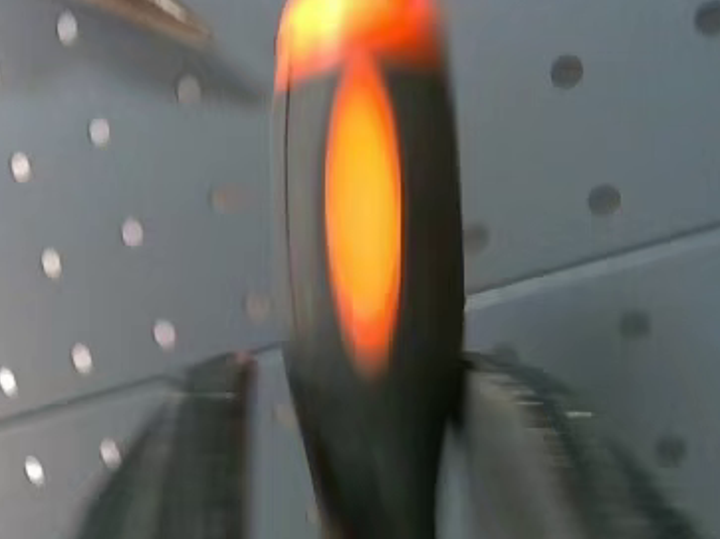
What's the z-distance of the orange-and-black screwdriver @ x=365, y=288 from the camera?
a) 9.5 centimeters b) 14.2 centimeters
a
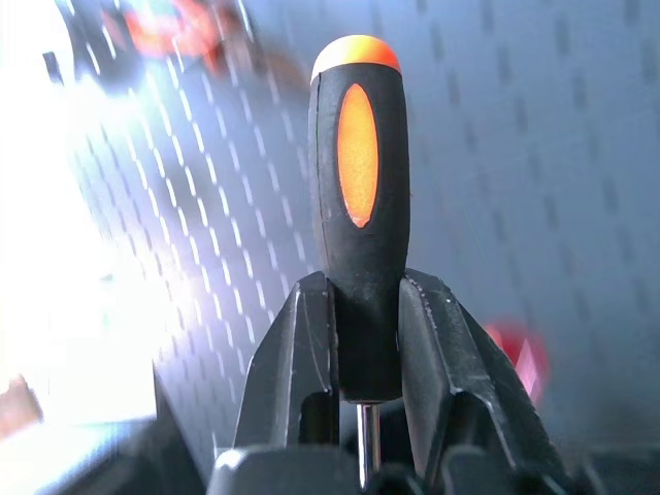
What's the z-distance of the screwdriver @ x=357, y=196 from the camera?
a) 5.3 centimeters b) 8.9 centimeters
b
